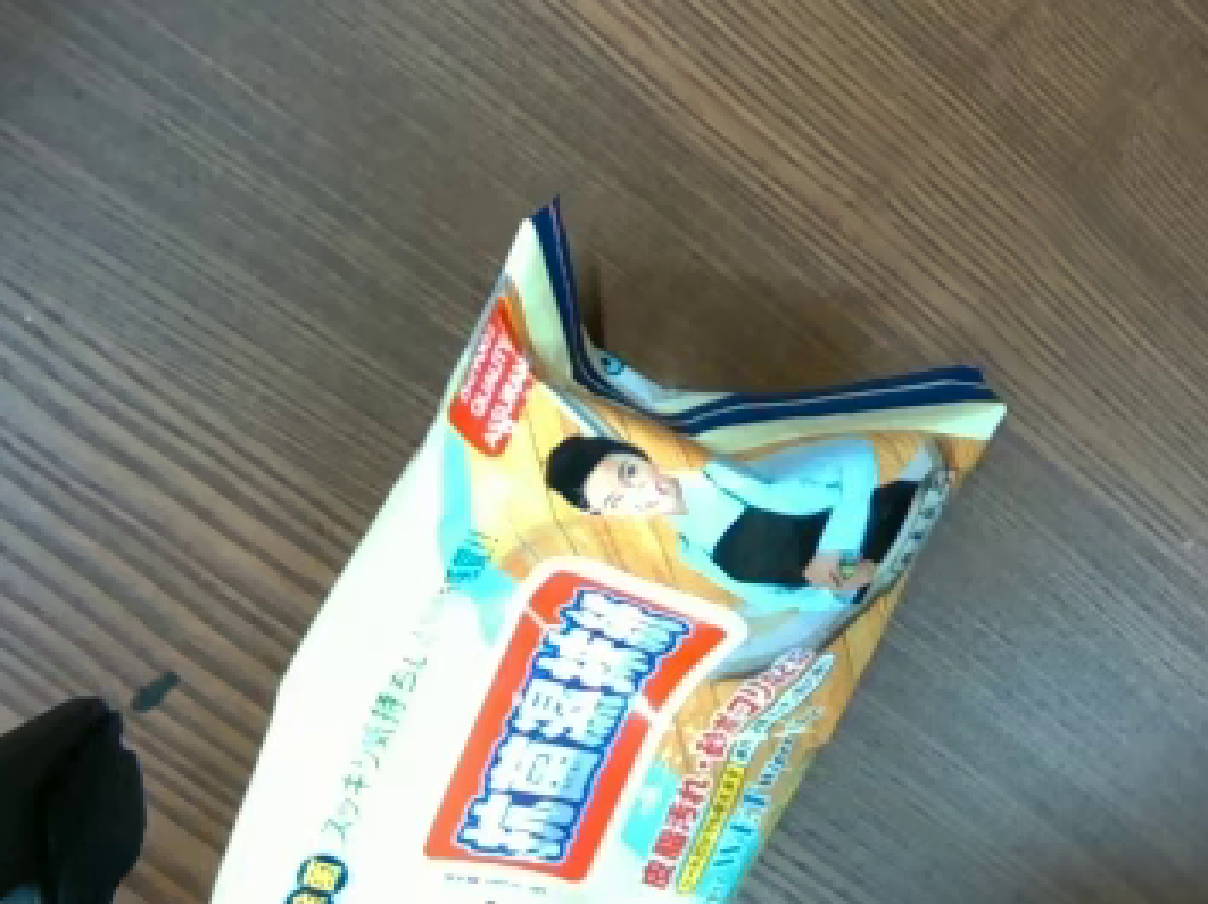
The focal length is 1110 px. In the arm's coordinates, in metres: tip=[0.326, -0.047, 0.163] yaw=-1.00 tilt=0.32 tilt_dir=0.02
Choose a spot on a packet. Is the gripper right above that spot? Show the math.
Packet: at (595, 636)
Where the gripper would land: (577, 428)
Error right in the image ~ 0.005 m
Error up in the image ~ -0.055 m
Image right, in the arm's axes = (cos(yaw), sin(yaw)) = (cos(-1.00), sin(-1.00)) = (0.540, -0.841)
Image up, in the arm's axes = (-sin(yaw), cos(yaw)) = (0.841, 0.540)
Move = error right * image right + error up * image up = 0.005 * (0.540, -0.841) + (-0.055) * (0.841, 0.540) = (-0.044, -0.034) m
Target = tip + move = (0.326, -0.047) + (-0.044, -0.034) = (0.282, -0.081) m
Distance to move = sqrt((-0.044)**2 + (-0.034)**2) = 0.056 m
Lined up (within 0.02 m)? 0.056 >= 0.02, so no
